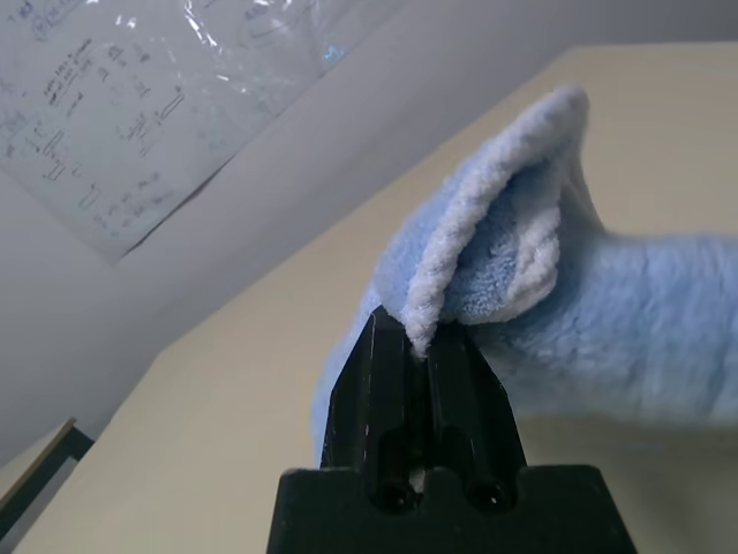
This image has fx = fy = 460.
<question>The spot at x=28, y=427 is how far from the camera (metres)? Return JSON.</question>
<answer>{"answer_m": 1.799}</answer>
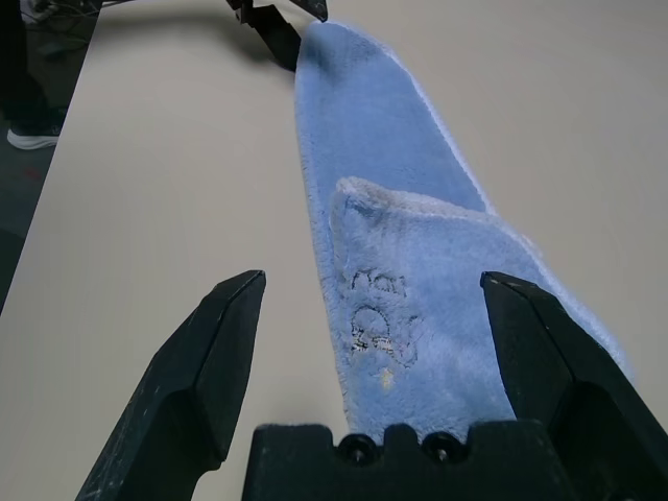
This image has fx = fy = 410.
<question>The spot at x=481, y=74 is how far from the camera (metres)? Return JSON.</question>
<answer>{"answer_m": 0.407}</answer>
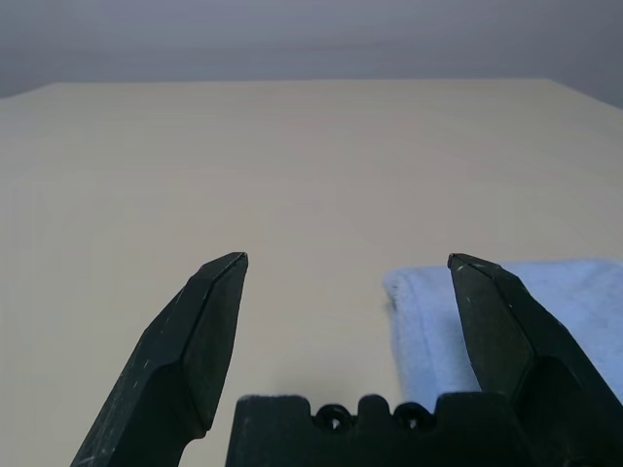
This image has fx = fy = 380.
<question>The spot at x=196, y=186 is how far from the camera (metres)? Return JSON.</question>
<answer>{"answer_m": 0.406}</answer>
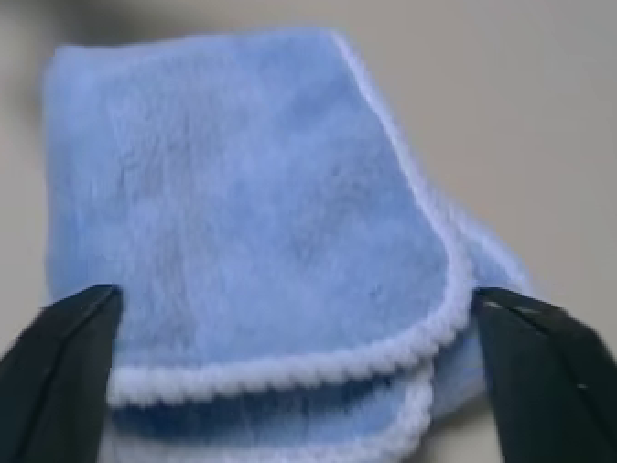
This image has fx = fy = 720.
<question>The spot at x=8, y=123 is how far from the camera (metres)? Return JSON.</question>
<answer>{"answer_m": 0.295}</answer>
